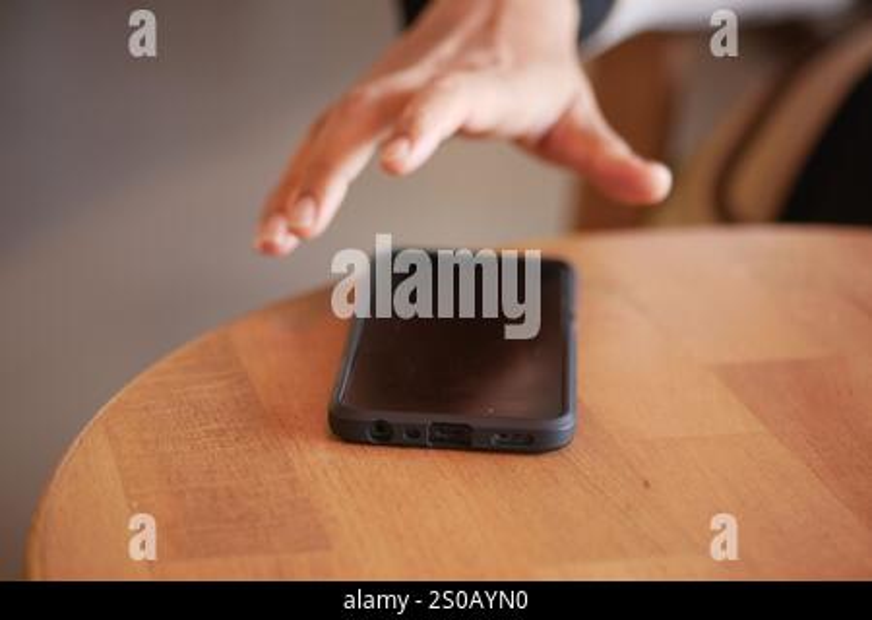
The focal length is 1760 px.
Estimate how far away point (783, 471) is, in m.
0.570
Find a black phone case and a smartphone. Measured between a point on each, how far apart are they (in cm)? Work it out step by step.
Black phone case: pixel (464, 423), depth: about 57.1 cm
Smartphone: pixel (462, 365), depth: about 60.3 cm
Offset in the image plane: about 1.8 cm
Depth offset = 60.3 - 57.1 = 3.2 cm
Total distance = sqrt(offset in the image plane^2 + depth offset^2) = sqrt(1.8^2 + 3.2^2) = 3.7 cm
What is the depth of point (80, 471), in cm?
55.8
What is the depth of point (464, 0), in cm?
77.3
